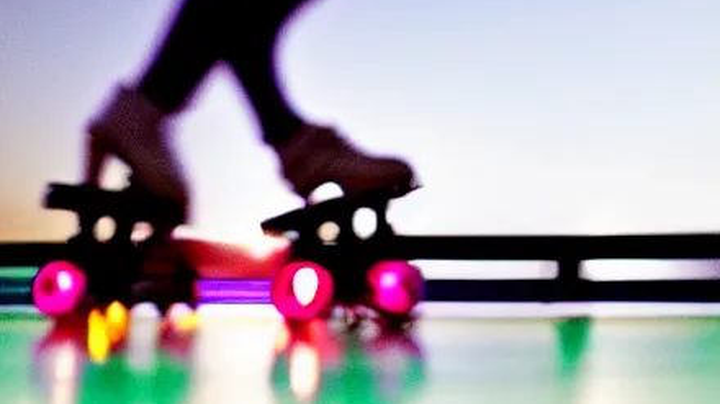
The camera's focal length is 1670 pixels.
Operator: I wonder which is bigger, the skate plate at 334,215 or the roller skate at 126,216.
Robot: That's the roller skate.
